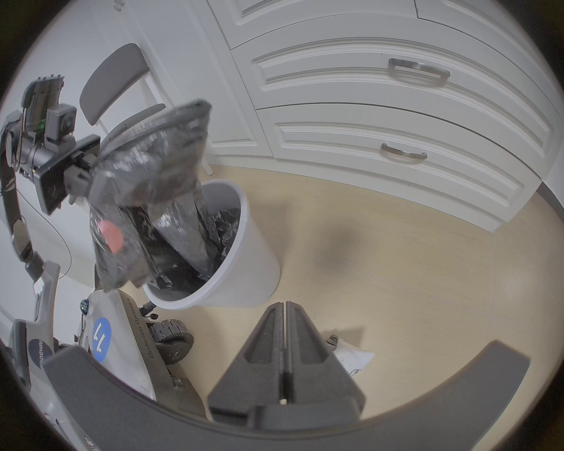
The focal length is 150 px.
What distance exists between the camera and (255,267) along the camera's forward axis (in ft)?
0.802

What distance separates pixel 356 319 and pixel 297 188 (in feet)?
1.419

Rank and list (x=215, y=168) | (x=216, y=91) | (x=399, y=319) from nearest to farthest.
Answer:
1. (x=399, y=319)
2. (x=216, y=91)
3. (x=215, y=168)

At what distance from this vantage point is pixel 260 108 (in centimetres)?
36.7

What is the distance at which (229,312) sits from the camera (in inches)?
14.14

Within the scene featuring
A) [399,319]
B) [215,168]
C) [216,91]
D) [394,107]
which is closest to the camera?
[394,107]

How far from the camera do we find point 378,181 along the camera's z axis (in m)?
0.387

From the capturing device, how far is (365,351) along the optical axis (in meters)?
0.189

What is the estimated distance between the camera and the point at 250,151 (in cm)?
56.0

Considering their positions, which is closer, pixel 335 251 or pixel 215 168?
pixel 335 251

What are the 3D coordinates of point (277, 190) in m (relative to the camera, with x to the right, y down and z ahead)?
(-0.015, -0.131, 0.549)

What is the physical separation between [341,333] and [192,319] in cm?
41.1

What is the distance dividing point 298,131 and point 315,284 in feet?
1.336

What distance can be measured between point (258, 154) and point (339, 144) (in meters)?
0.316

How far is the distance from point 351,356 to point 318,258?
0.229 metres

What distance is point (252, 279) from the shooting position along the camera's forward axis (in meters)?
0.248

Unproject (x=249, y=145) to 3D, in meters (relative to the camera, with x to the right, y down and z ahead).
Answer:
(-0.121, -0.306, 0.532)

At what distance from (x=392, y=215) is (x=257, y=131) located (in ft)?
1.607

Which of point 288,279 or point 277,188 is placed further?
point 277,188

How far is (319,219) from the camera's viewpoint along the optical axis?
0.436 meters

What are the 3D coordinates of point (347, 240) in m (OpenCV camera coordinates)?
(0.173, 0.036, 0.378)

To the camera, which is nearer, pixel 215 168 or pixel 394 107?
pixel 394 107

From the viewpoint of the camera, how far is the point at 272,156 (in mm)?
529
